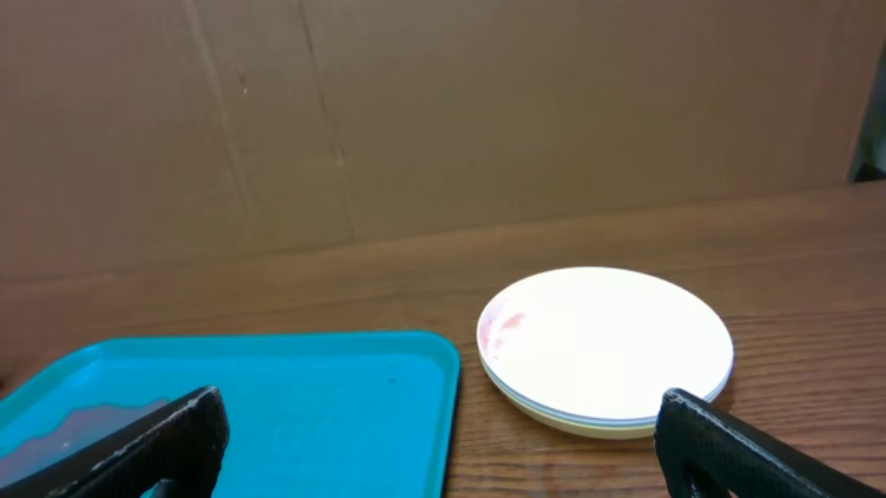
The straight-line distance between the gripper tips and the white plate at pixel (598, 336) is 0.32m.
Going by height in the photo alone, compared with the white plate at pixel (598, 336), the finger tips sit lower.
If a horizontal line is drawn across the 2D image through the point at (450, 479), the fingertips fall above it.
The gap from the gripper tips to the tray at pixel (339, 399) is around 0.29m.
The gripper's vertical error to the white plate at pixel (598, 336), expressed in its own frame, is 0.15m down.
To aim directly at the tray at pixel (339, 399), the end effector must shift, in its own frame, down.
